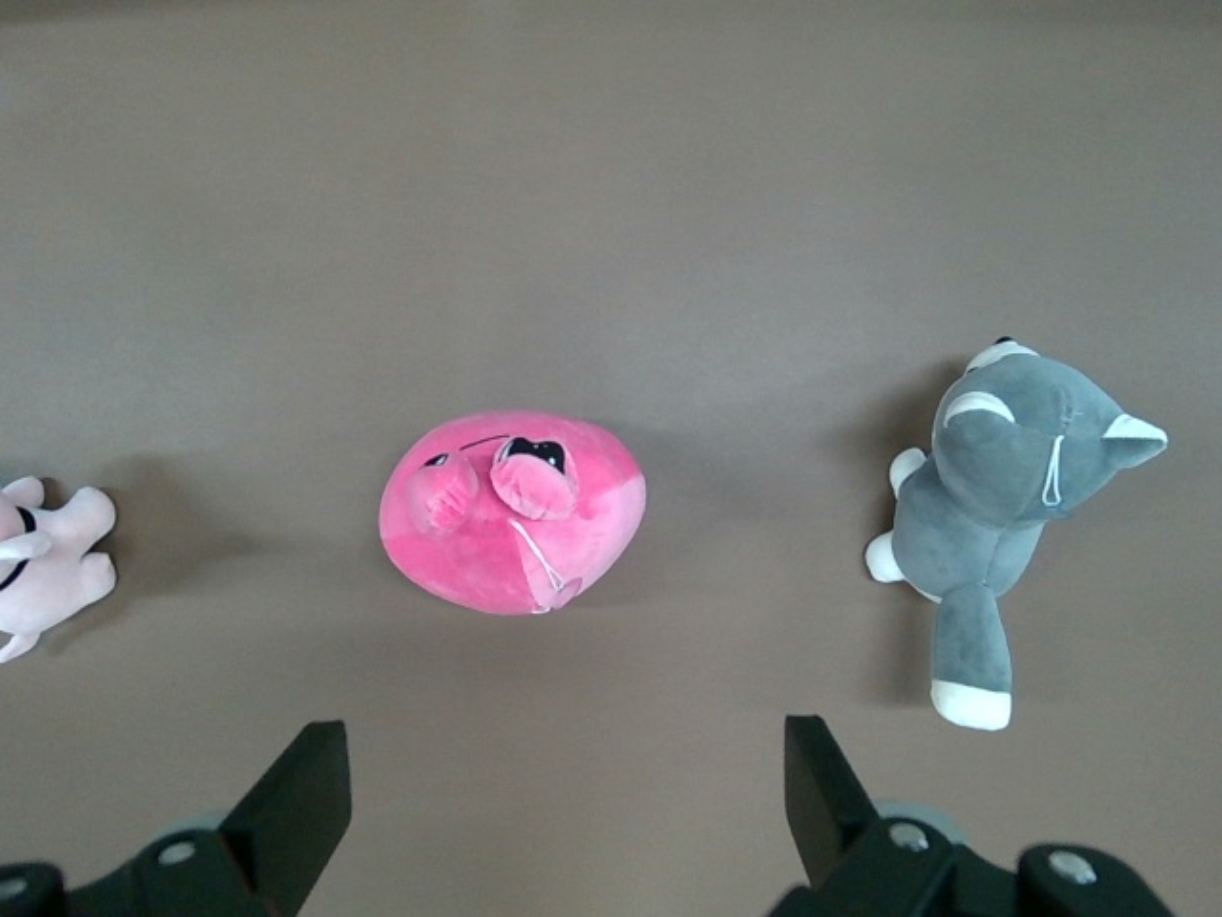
please estimate depth for the pink toy at pixel (510, 507)
Report lengths in cm.
45.3 cm
Let's figure out how wide the pink toy at pixel (510, 507) is. Report lengths in cm.
17.3 cm
